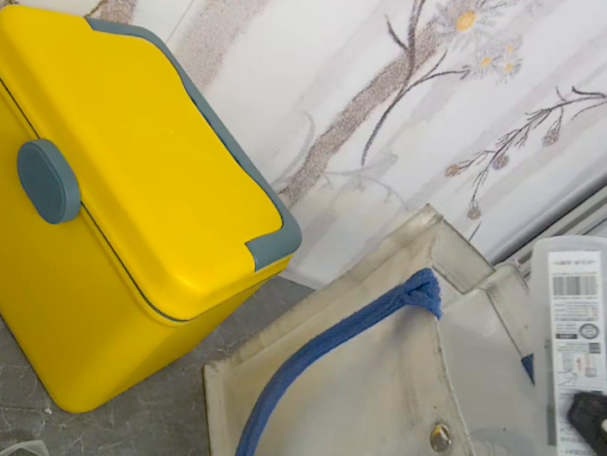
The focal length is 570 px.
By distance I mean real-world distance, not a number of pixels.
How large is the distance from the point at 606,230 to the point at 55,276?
70.6 cm

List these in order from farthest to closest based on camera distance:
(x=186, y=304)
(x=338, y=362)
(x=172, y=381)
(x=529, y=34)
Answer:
(x=529, y=34) > (x=172, y=381) > (x=338, y=362) > (x=186, y=304)

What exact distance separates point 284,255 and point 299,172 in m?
0.244

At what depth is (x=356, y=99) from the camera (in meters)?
0.580

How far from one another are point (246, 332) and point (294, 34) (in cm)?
26.8

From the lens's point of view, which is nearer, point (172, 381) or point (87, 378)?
point (87, 378)

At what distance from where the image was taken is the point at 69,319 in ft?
1.097

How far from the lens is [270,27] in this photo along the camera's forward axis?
0.497 meters

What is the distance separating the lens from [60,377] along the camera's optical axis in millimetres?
348

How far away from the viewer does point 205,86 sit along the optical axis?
50.9 cm

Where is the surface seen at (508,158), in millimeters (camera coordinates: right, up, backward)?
(244, 77, -710)

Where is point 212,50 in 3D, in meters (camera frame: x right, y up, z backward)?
(-0.080, 0.143, -0.490)

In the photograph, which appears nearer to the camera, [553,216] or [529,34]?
[529,34]

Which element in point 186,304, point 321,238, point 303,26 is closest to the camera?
point 186,304

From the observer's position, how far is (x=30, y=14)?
336 millimetres

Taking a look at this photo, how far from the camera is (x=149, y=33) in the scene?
0.437 meters

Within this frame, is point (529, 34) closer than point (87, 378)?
No

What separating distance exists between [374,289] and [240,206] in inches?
4.05

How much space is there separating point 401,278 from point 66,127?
0.216m

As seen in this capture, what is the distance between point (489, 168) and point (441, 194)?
0.204 ft

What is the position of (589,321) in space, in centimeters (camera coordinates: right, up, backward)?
(14.2, -4.5, -29.6)

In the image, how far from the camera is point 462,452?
0.809 ft

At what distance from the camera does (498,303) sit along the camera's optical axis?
435 mm
